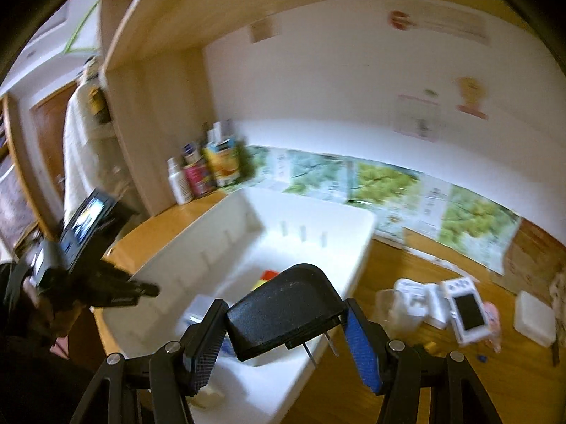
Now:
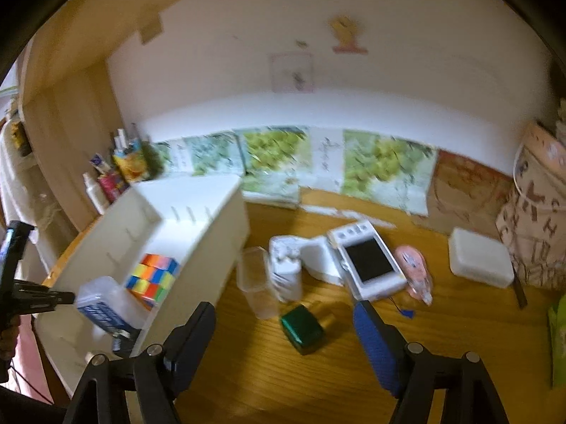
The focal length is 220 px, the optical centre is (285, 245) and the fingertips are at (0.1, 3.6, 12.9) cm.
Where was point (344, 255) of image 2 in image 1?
[453, 305]
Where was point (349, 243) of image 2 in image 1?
[456, 295]
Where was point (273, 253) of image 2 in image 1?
[406, 296]
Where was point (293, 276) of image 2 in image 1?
[420, 319]
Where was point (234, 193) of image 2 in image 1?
[372, 232]
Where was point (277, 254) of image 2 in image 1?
[409, 297]
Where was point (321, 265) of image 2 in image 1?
[430, 310]
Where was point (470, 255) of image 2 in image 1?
[530, 317]
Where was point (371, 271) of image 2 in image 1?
[471, 322]
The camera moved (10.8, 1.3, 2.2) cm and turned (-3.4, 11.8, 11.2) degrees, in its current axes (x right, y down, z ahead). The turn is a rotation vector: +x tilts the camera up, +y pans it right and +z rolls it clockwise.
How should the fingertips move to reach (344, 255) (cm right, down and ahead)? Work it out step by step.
Same point in image 1: (453, 305)
Lens distortion: too large to triangulate
Estimated depth ≈ 22.7 cm
Right of the camera = (x - centre x) × depth / focal length = (344 - 285) × 22.7 / 220 = 6.1 cm
Down from the camera = (y - centre y) × depth / focal length = (255 - 245) × 22.7 / 220 = 1.0 cm
Offset = (right, down, depth) - fingertips = (6.1, 1.0, 22.7) - (0.1, 3.6, 12.9) = (6.0, -2.6, 9.8) cm
Between the fingers? no
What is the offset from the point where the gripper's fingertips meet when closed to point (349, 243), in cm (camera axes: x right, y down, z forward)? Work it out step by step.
Same point in image 1: (456, 295)
Lens distortion: too large to triangulate
Estimated depth ≈ 23.5 cm
Right of the camera ≈ 7.0 cm
Down from the camera ≈ -0.2 cm
Offset = (right, down, depth) - fingertips = (7.0, -0.2, 23.5) - (0.1, 3.6, 12.9) = (6.9, -3.8, 10.6) cm
Between the fingers? no
